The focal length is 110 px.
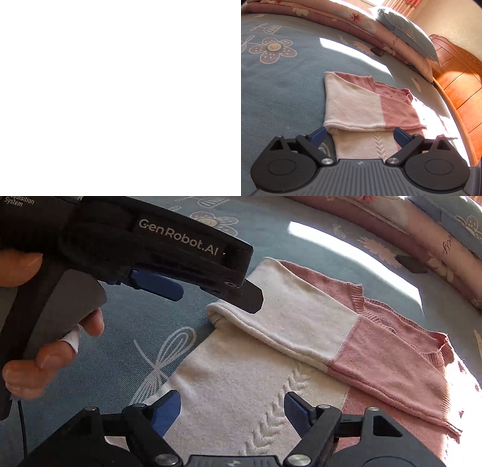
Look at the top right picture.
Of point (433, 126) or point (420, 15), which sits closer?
point (433, 126)

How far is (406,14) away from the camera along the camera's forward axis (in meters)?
1.575

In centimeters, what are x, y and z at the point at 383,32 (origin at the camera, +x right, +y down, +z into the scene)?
(15.8, -47.9, 65.6)

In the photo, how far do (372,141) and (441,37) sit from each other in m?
1.742

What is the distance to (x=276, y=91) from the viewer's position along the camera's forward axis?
178 millimetres

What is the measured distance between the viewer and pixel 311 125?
18.0 cm

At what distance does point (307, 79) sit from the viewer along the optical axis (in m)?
0.240

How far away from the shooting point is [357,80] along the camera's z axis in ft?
1.085

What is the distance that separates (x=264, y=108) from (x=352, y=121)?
0.177m

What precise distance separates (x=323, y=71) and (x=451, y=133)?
76.8 cm

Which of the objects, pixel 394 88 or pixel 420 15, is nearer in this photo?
pixel 394 88

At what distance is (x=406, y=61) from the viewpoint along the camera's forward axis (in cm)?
86.7

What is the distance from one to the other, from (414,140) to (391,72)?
1.672ft

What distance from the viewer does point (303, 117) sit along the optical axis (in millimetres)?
181

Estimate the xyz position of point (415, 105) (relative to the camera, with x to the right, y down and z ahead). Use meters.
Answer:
(0.230, 0.015, 0.428)

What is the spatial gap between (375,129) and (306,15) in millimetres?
790

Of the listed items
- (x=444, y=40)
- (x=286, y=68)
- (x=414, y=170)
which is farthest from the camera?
(x=444, y=40)

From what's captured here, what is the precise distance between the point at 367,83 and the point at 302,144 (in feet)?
0.981

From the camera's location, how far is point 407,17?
1.602 metres

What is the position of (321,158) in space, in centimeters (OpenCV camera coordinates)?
(-2.5, 3.6, 6.2)

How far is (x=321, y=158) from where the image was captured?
2.47 inches

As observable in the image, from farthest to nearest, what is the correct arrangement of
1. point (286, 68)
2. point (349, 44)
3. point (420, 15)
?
point (420, 15)
point (349, 44)
point (286, 68)
